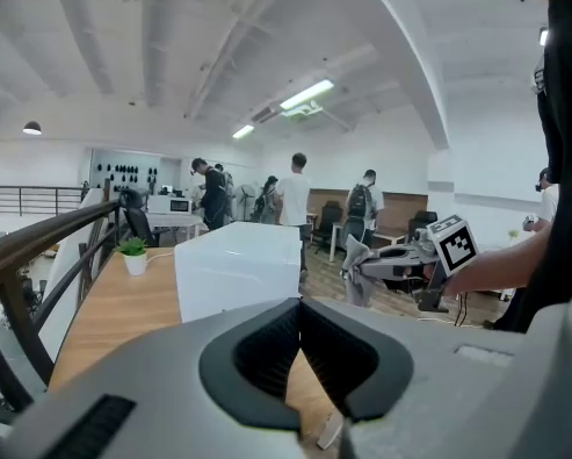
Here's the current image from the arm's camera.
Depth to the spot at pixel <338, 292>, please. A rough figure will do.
Its depth is about 222 centimetres.

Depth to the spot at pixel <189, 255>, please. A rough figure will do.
Its depth is about 40 centimetres.

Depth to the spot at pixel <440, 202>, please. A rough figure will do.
Its depth is about 213 centimetres.

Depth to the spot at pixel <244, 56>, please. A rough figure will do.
Its depth is about 213 centimetres.

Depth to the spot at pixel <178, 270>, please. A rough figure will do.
Its depth is about 40 centimetres.

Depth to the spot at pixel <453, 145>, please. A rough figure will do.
Its depth is about 186 centimetres.

